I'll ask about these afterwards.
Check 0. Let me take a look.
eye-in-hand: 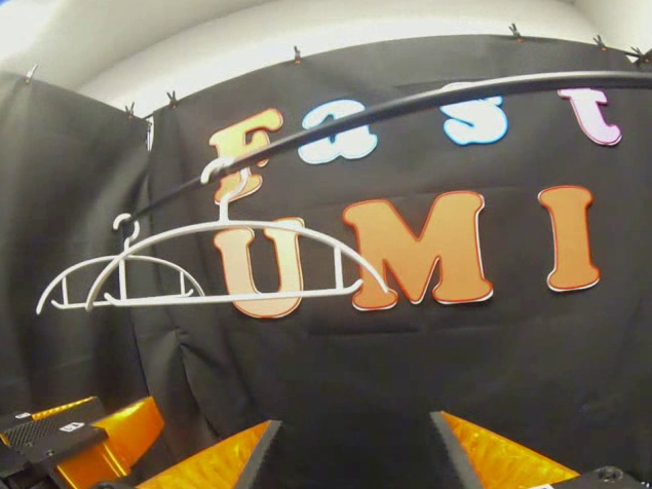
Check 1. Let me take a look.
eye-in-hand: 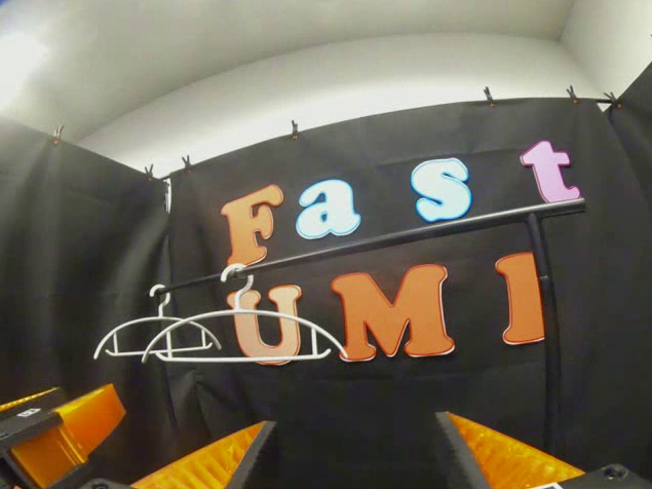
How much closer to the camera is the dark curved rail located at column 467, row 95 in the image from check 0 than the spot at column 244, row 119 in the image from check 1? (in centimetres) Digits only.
164.4
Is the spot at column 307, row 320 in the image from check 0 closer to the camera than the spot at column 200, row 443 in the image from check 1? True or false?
True.
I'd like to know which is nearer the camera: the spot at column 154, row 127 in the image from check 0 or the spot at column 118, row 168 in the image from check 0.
spot at column 118, row 168 in the image from check 0
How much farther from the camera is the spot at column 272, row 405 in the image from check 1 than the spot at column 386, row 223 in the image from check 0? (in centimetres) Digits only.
24.9
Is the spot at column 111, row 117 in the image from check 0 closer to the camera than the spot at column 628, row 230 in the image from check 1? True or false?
False.
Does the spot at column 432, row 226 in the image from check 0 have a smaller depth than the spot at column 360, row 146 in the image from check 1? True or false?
True.
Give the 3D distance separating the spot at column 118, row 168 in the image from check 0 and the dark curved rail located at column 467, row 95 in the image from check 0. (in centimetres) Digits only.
127.5
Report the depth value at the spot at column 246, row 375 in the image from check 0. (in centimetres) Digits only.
105.4
